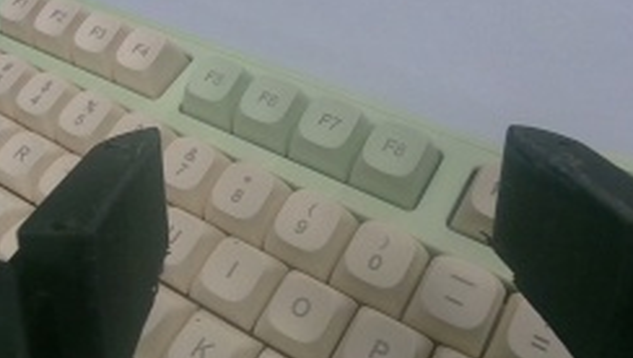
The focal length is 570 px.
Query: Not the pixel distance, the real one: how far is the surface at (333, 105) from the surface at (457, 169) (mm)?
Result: About 36 mm.
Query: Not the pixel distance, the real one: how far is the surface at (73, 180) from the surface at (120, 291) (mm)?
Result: About 18 mm.
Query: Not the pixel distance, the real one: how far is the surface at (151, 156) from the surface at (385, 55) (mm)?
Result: About 147 mm.
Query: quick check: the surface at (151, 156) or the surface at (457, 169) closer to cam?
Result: The surface at (151, 156).
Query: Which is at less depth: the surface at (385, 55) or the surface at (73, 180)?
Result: The surface at (73, 180).
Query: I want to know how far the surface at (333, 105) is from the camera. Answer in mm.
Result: About 150 mm.
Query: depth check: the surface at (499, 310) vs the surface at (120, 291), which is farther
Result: The surface at (499, 310).
